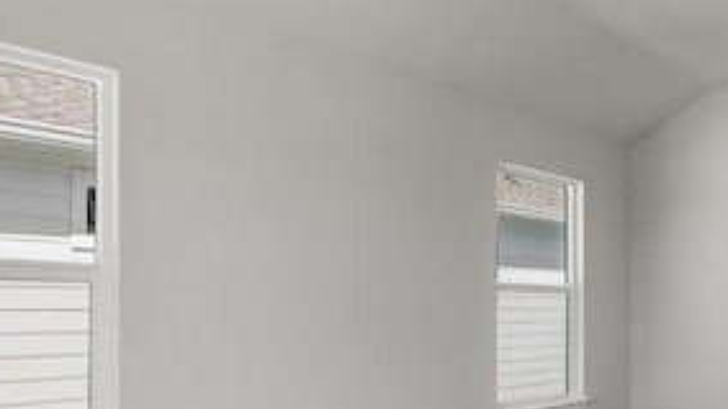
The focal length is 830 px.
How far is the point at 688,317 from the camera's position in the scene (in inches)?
198

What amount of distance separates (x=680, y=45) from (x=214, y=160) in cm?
257

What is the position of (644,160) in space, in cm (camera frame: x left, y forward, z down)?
(-186, 537, -30)

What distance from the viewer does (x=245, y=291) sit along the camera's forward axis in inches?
133

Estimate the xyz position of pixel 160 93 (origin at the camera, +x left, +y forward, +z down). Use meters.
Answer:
(0.70, 3.23, -0.38)

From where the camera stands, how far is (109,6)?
3.14m

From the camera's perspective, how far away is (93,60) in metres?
3.09

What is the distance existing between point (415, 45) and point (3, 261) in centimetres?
194

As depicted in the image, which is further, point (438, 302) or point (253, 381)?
point (438, 302)

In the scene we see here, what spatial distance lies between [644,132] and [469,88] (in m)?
1.58

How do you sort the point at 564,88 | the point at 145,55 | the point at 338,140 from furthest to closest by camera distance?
the point at 564,88 > the point at 338,140 > the point at 145,55

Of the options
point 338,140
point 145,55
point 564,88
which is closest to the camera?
point 145,55

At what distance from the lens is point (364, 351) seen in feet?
12.4

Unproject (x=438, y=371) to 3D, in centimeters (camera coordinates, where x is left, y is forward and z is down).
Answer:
(-38, 411, 84)

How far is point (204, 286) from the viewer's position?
3.26 meters

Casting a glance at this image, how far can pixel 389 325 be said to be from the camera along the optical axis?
391cm

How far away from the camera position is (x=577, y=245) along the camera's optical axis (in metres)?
5.05

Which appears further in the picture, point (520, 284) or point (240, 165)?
point (520, 284)

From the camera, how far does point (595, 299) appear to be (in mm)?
5094

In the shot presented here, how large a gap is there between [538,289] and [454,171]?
99 cm

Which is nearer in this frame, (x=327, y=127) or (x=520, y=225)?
(x=327, y=127)

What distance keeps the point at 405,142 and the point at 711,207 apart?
2204 mm

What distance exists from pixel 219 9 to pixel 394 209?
1.18 m
